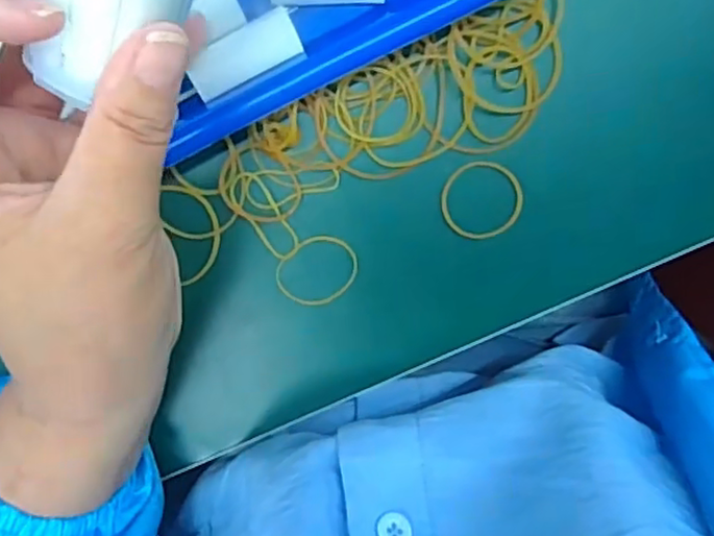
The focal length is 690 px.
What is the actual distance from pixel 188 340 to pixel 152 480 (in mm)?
64

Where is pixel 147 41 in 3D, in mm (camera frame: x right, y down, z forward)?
(-53, -57, 171)

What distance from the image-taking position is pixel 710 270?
65.6cm

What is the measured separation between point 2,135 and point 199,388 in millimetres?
155

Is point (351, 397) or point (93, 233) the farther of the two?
point (351, 397)

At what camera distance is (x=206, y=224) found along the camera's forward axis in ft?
0.950

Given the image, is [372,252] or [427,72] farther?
[372,252]

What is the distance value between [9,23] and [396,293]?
8.42 inches

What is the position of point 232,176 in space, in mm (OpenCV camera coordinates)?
(-52, -38, 287)

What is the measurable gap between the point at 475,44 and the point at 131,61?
15.6 centimetres

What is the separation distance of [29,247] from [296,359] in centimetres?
17.3

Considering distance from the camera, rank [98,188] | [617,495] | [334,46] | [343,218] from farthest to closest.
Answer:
[343,218] > [334,46] > [617,495] > [98,188]

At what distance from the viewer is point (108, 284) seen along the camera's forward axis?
18.1 centimetres

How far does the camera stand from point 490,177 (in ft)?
0.966

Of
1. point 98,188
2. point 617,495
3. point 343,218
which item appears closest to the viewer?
point 98,188

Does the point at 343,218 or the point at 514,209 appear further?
the point at 343,218

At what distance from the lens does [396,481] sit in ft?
0.832

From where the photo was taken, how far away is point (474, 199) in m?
0.295

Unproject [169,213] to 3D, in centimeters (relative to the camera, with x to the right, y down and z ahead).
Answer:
(-7.8, -2.3, 28.3)

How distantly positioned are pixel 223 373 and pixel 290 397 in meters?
0.034

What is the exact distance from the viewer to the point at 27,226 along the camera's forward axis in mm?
175

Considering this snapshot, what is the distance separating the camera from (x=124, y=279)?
0.184 meters

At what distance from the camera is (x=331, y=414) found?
1.080 ft
